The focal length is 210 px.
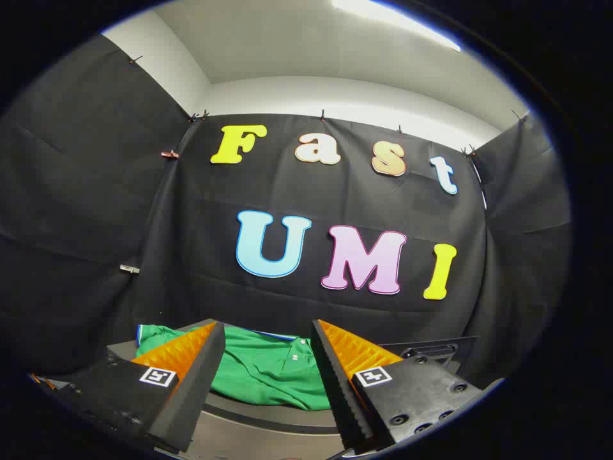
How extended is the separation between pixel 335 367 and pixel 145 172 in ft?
3.438

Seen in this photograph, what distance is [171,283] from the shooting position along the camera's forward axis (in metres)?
0.771

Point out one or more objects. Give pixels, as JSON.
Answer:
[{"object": "green shirt", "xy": [266, 374]}]

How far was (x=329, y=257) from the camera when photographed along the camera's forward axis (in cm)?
85.8

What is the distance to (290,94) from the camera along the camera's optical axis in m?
1.166

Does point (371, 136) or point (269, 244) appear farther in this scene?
point (371, 136)

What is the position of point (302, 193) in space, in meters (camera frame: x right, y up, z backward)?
(-0.012, 0.184, -0.922)

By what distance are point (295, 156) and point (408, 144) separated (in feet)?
2.288

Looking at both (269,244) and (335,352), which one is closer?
(335,352)

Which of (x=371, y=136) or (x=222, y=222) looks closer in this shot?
(x=222, y=222)

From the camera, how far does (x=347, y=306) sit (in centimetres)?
80.5

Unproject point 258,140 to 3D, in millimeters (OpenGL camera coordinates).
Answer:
(-234, 542, -991)

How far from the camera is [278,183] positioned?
0.928m

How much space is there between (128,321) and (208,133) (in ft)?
4.002

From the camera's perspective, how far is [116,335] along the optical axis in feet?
1.671

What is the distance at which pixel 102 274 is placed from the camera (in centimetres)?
49.9

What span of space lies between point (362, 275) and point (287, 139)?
0.840m

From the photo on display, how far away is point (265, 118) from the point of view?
104.5 cm
